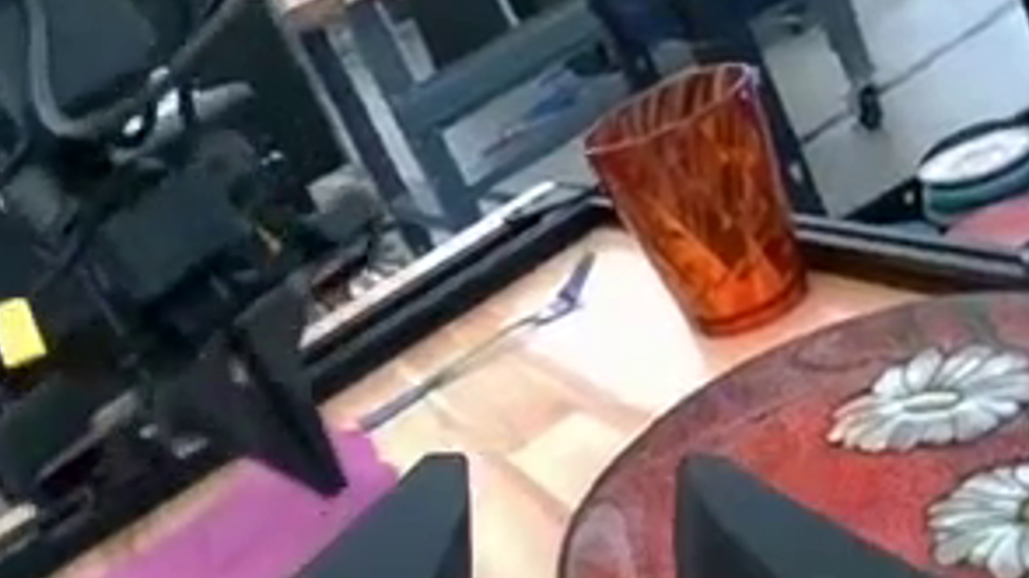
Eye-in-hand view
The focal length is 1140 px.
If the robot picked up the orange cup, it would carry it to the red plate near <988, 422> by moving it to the right in the frame.
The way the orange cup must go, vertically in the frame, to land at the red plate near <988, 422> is down.
